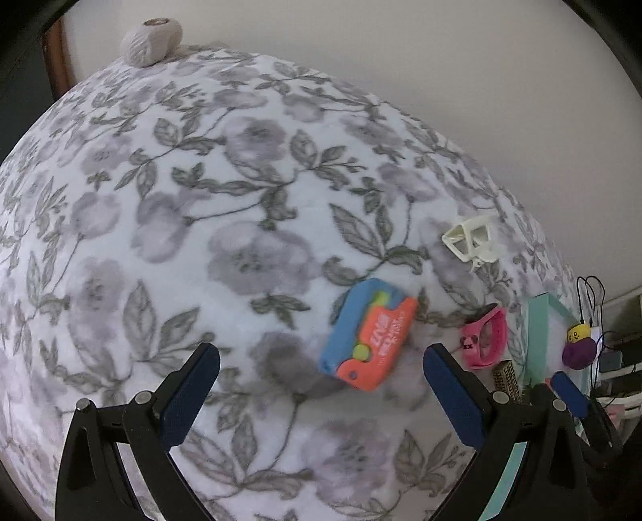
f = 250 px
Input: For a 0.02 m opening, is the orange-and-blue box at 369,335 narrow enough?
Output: No
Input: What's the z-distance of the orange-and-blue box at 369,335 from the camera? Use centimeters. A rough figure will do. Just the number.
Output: 14
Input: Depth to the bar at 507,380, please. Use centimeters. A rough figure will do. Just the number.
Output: 16
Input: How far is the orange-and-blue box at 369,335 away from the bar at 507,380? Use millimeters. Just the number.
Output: 158
